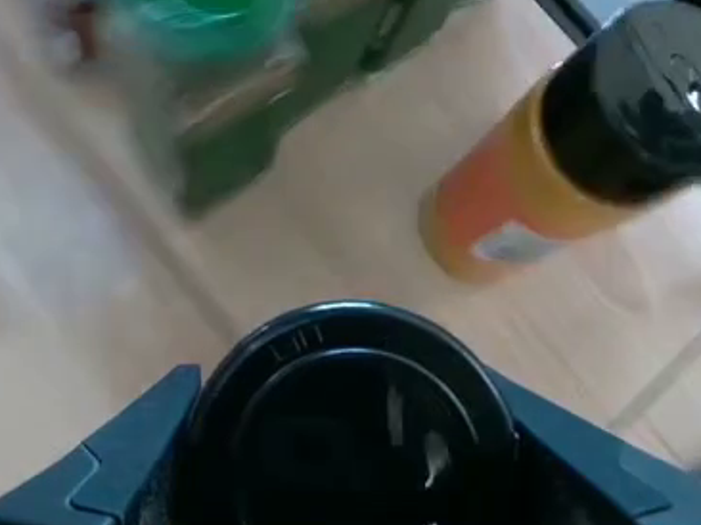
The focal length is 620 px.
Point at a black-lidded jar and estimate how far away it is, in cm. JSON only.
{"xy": [345, 460], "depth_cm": 8.3}
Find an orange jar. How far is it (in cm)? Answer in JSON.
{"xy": [552, 169], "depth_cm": 16.6}
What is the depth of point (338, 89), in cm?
23.8
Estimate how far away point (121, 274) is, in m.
0.277
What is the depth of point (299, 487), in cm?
8.3
